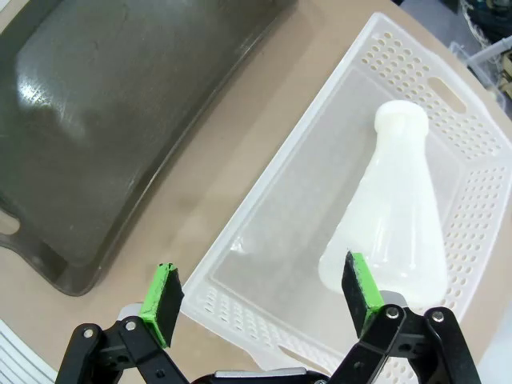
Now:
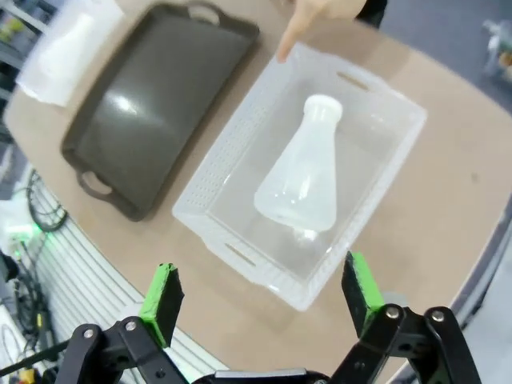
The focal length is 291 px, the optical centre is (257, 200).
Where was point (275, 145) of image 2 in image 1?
[327, 168]
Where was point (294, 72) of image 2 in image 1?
[354, 61]
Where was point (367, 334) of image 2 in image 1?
on the gripper
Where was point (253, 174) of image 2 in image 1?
[292, 216]
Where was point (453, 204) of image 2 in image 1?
[500, 249]
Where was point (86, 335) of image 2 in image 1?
on the gripper
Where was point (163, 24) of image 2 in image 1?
out of view
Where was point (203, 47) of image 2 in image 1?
out of view
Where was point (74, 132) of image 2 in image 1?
out of view
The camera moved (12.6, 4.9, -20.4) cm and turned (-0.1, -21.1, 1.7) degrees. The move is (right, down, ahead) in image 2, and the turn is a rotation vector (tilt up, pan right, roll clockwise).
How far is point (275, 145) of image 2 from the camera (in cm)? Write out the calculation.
Match in image 1: (327, 168)
Lens distortion: small
With the camera's turn undone = (327, 168) rotated by (0.1, 21.1, -1.7) degrees = (457, 157)
Shift in x = 457 - 275 = 182 px
Pixels from centre = 457 - 257 = 200 px
Depth = (focal length × move right - pixels from centre × move ahead) / shift = (291 × 12.6 - 200 × (-20.4)) / 182 = (3666.6 - (-4080)) / 182 = 7746.6 / 182 = 42.6 cm
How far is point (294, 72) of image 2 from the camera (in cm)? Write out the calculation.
Match in image 1: (354, 61)
Lens distortion: too large to triangulate
Estimated depth ≈ 41.4 cm
